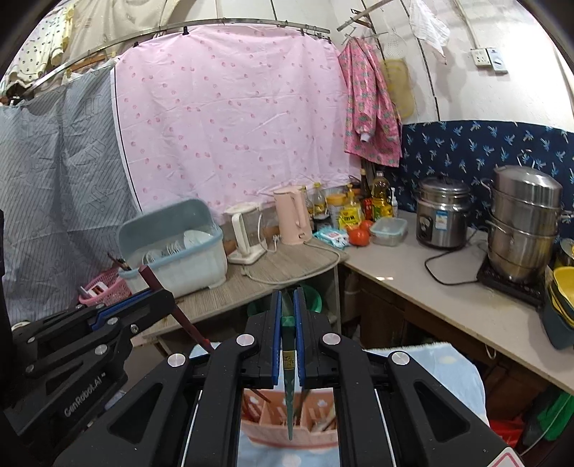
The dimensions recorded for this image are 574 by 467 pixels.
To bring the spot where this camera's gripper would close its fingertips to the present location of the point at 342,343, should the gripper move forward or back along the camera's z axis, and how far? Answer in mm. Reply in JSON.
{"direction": "back", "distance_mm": 52}

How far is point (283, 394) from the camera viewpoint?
0.967 feet

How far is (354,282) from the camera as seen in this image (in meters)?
1.013

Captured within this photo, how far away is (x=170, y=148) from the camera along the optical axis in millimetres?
764

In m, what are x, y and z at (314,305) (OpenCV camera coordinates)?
(0.114, 0.288, 0.971)

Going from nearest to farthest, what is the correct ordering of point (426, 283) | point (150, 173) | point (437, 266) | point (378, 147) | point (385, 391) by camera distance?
point (385, 391), point (426, 283), point (437, 266), point (150, 173), point (378, 147)

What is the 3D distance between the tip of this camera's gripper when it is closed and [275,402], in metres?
0.296

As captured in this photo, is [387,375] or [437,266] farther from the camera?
[437,266]

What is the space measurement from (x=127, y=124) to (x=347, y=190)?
115.5 cm

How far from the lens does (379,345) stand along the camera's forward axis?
1.022 metres

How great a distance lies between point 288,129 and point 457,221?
86.4 cm

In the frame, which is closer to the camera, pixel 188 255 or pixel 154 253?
pixel 188 255

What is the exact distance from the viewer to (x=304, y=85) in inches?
37.75

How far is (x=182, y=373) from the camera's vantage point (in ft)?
0.192

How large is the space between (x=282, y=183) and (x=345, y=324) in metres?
0.802

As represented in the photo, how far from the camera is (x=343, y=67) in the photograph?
3.184 feet

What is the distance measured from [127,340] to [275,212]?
1027mm

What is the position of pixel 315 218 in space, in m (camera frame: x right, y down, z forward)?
(0.134, -0.118, 1.125)

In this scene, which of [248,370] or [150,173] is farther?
[150,173]

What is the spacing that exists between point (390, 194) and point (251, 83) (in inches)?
35.21

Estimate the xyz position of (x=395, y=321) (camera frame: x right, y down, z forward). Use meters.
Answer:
(0.464, 0.347, 0.847)

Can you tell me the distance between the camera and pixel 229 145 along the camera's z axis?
0.879m

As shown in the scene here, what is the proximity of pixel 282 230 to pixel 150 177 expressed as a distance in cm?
63.7

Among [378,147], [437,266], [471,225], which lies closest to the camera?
[437,266]

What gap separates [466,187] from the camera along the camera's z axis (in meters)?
0.646

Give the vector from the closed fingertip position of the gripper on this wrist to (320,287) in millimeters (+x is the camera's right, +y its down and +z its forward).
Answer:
(146, 176, 886)

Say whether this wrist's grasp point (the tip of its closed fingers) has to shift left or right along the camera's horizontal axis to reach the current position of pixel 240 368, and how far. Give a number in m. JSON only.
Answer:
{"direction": "left", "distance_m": 0.018}
